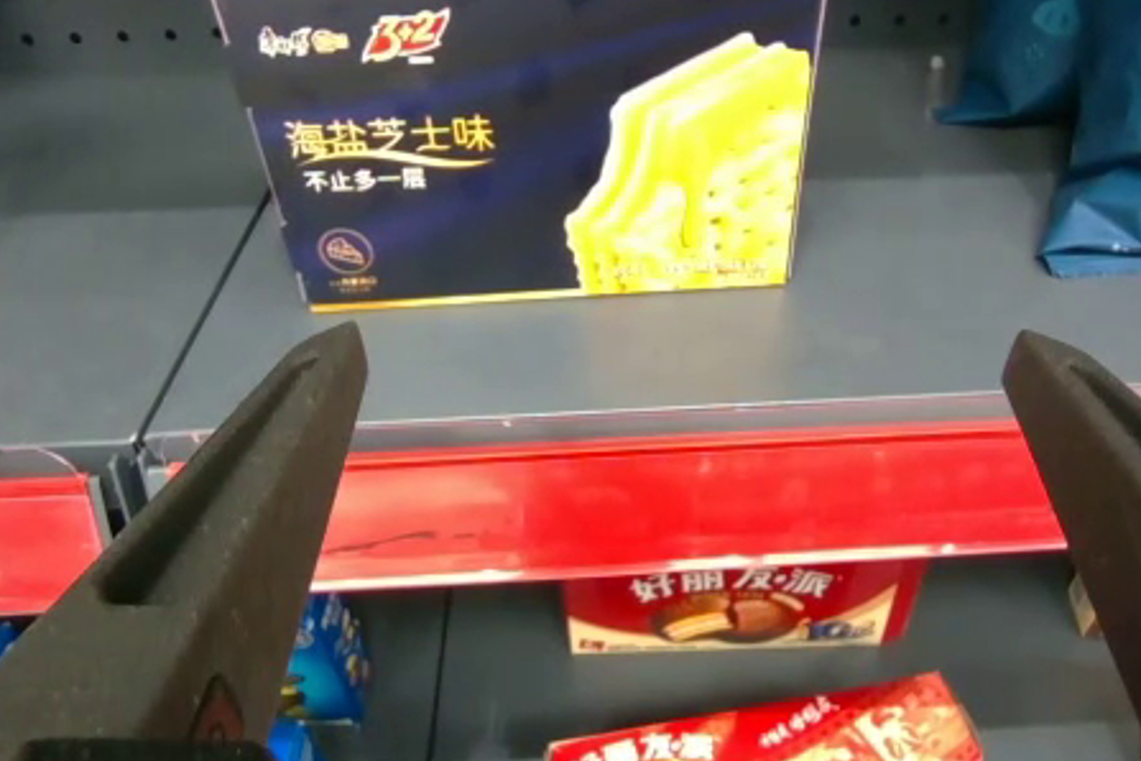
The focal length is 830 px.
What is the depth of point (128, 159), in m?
0.37
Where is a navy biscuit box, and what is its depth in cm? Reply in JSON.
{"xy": [524, 95], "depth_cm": 25.1}
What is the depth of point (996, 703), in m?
0.60
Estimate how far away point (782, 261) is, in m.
0.28
